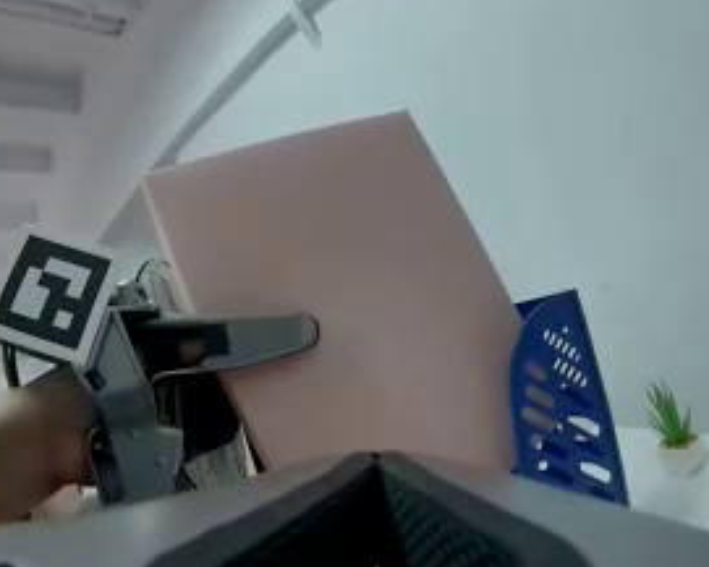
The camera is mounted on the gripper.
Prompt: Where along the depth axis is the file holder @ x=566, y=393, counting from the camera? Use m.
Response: 0.300

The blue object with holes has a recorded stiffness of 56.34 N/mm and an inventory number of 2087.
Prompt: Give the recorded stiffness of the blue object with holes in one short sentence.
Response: Its recorded stiffness is 56.34 N/mm.

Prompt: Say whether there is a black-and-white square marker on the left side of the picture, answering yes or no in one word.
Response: Yes

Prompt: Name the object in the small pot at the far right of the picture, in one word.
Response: Plant

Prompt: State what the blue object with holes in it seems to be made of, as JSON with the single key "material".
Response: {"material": "plastic"}

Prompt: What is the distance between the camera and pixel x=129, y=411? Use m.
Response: 0.191

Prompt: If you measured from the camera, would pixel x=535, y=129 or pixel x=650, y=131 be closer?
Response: pixel x=650, y=131

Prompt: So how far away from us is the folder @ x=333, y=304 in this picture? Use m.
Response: 0.274

